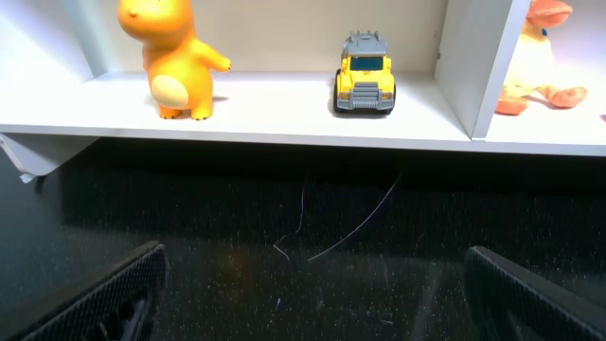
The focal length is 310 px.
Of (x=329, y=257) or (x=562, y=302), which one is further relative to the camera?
(x=329, y=257)

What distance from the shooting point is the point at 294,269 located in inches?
11.16

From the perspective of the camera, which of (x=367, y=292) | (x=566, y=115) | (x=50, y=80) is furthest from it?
(x=50, y=80)

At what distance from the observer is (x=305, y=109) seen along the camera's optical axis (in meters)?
0.350

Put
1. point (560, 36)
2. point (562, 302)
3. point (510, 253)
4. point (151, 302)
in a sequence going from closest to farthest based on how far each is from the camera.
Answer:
point (562, 302) < point (151, 302) < point (510, 253) < point (560, 36)

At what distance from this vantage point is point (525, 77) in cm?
32.0

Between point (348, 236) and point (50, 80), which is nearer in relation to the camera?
point (348, 236)

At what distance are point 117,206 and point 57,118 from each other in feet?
0.416

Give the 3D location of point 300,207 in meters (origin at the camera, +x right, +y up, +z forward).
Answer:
(0.005, -0.042, 0.356)

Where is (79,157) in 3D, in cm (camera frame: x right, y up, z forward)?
(-33.5, 2.1, 47.0)

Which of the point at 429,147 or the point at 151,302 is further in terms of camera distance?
the point at 429,147

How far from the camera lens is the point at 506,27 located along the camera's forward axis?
227mm

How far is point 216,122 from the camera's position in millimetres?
330

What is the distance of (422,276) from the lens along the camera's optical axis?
0.272 meters

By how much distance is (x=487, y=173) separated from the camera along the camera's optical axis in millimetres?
393

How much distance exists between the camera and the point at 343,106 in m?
0.322

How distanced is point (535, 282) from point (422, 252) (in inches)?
9.37

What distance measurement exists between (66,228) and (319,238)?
0.284 m

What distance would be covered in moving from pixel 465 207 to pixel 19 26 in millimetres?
600

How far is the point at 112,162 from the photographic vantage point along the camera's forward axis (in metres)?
0.458

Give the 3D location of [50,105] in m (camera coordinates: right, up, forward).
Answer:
(-0.326, 0.087, 0.403)

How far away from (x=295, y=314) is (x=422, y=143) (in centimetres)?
19.0

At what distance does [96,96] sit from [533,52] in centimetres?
53.9
